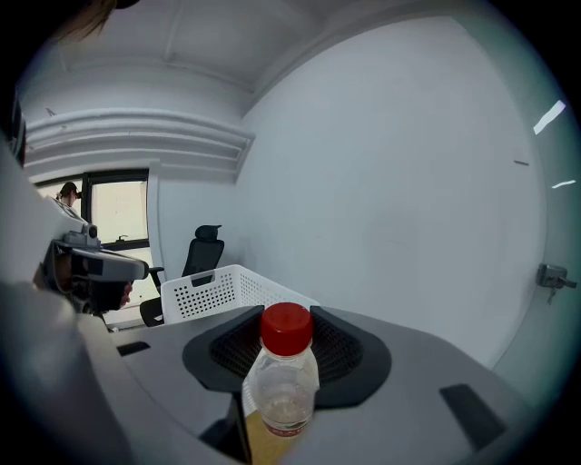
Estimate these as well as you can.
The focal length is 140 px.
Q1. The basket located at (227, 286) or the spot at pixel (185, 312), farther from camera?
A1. Looks like the basket located at (227, 286).

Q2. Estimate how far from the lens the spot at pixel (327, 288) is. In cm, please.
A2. Estimated at 82.4 cm.

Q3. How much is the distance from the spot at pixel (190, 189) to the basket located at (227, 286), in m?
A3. It comes to 1.455 m.

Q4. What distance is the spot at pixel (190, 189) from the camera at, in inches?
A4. Looks like 52.2 in.

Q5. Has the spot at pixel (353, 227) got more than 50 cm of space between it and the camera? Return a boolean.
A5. True

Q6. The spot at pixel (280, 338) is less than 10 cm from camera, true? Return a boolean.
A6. True

